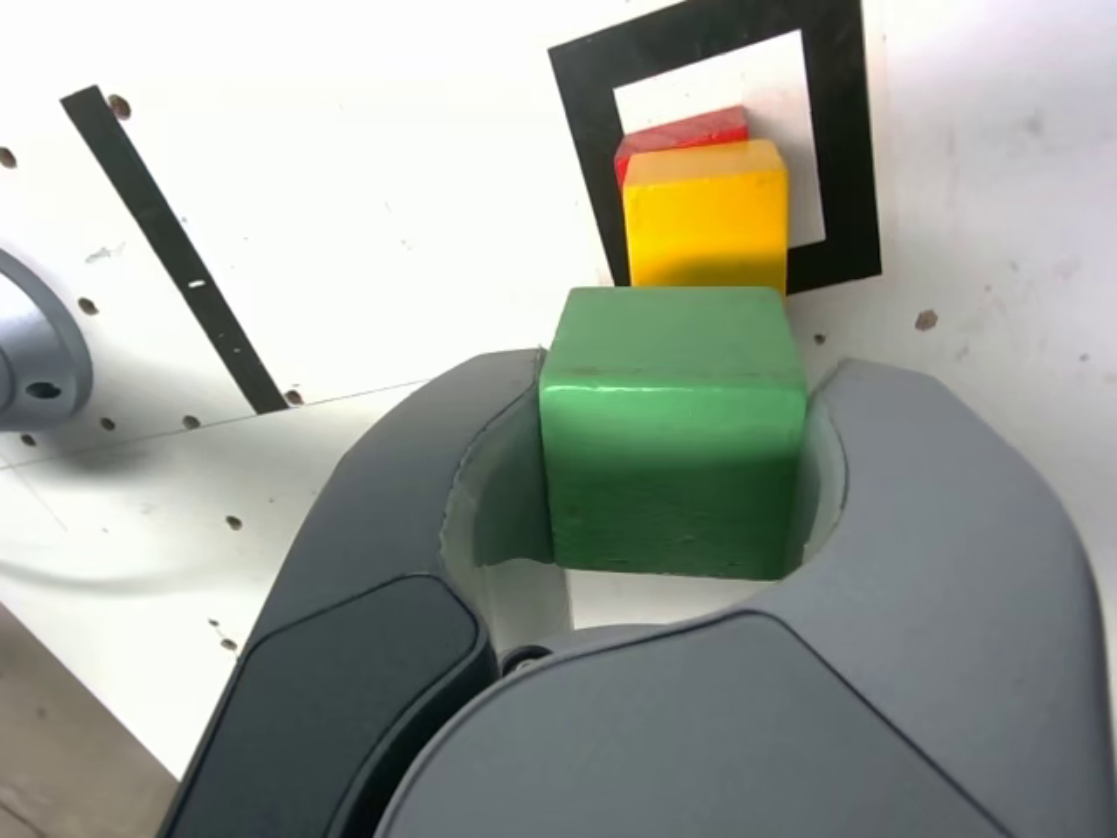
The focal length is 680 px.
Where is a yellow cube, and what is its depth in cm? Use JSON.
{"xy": [704, 208], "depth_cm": 16.8}
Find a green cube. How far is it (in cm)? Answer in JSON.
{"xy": [672, 388], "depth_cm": 9.7}
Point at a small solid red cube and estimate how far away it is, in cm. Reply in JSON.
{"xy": [723, 126], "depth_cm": 20.2}
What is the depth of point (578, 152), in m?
0.243
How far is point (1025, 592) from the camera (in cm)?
6.2
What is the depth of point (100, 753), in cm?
228.8
